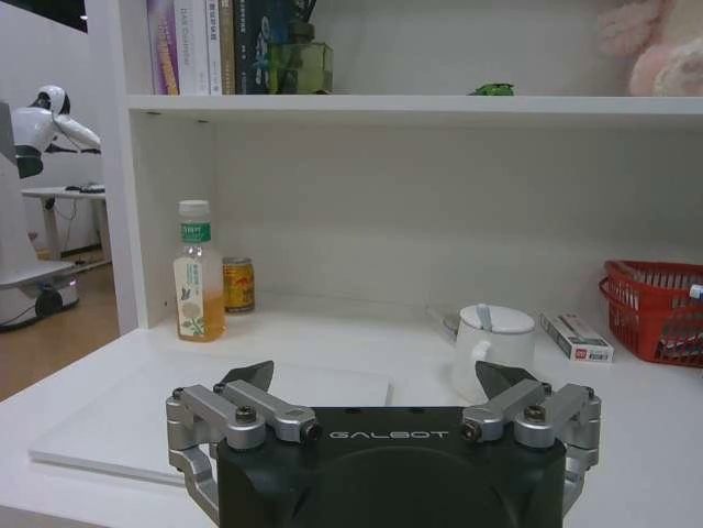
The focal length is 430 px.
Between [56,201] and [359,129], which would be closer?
[359,129]

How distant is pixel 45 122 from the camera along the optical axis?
8.562 ft

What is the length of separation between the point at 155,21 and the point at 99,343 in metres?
2.134

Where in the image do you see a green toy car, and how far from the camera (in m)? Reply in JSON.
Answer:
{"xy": [490, 88], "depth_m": 0.551}

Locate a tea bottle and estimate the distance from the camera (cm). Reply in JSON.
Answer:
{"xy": [199, 275], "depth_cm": 60.1}

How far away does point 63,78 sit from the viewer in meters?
3.813

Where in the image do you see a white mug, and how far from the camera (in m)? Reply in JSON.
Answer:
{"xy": [492, 347], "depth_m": 0.466}

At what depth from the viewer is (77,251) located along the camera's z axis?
13.377 feet

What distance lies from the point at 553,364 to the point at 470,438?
518 mm

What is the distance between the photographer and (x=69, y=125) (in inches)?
106.03

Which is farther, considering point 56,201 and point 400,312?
point 56,201

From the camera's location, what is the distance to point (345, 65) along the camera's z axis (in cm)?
74.3

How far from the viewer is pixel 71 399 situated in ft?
1.560

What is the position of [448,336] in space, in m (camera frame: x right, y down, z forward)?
(0.145, 0.101, 0.665)

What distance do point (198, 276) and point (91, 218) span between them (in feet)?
14.084

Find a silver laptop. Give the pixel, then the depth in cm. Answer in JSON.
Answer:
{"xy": [132, 417], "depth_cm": 42.7}

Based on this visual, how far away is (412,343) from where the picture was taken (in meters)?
0.649

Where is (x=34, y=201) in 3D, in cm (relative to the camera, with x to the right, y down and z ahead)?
(-263.5, -56.7, 353.0)

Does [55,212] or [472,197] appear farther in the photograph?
[55,212]

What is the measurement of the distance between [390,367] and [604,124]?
44.5 cm

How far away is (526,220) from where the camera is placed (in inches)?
29.45
